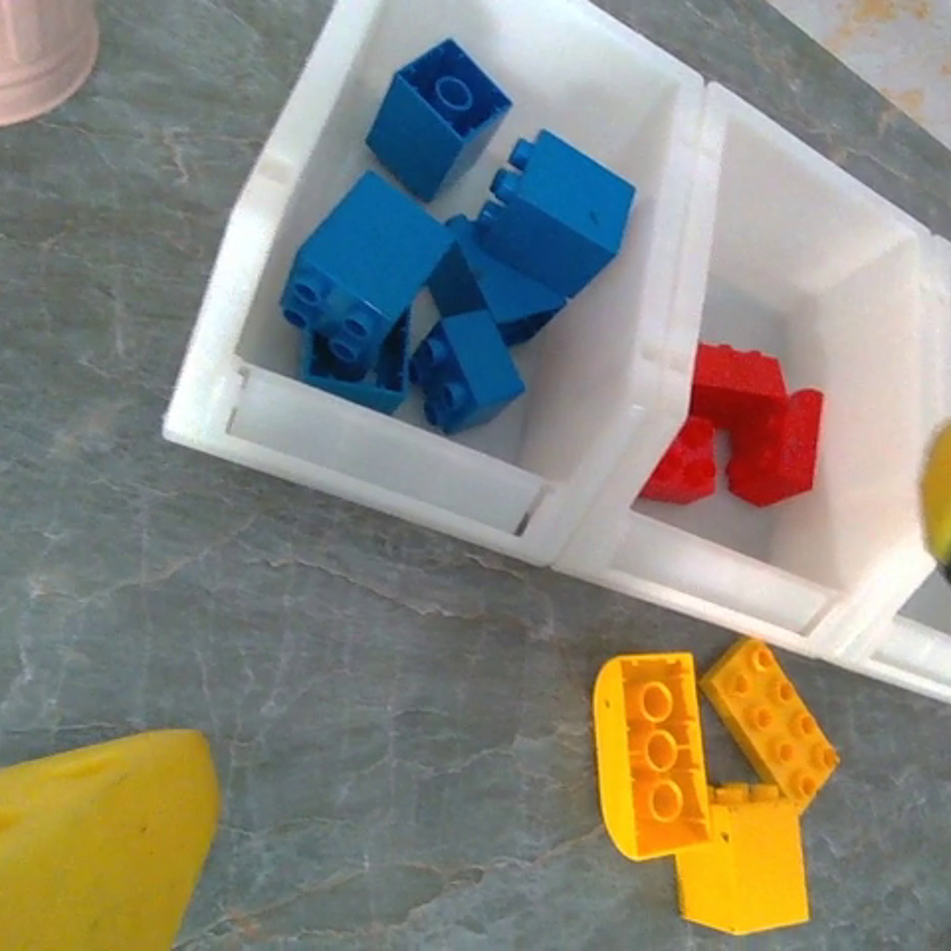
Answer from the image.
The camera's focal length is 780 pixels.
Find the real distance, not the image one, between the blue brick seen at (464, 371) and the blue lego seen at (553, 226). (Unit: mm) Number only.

55

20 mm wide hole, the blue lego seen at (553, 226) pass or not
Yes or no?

no

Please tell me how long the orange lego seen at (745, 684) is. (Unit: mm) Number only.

64

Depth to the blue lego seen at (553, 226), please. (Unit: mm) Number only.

250

